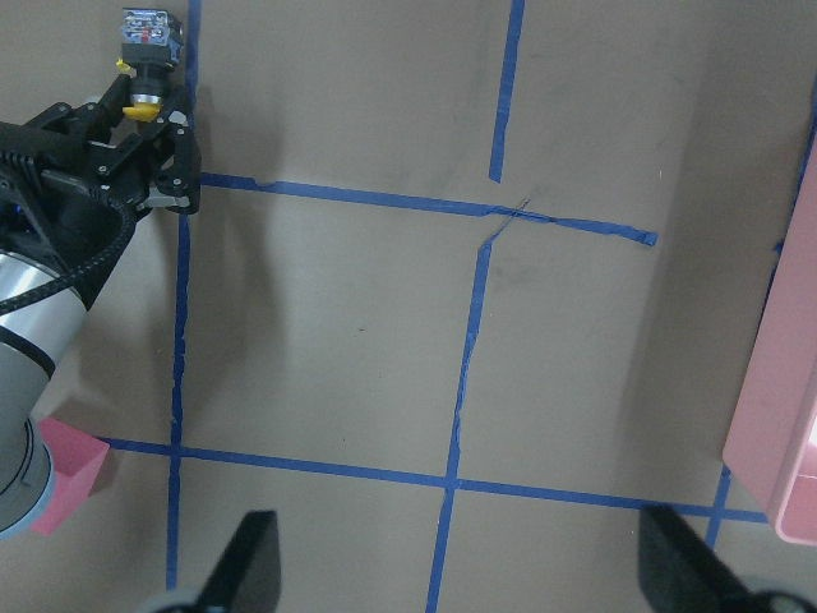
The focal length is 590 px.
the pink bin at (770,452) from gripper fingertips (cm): 37.1
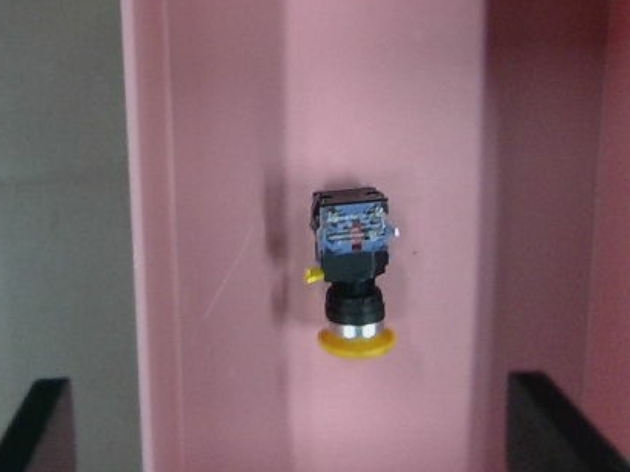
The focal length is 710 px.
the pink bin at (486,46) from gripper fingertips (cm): 24.2
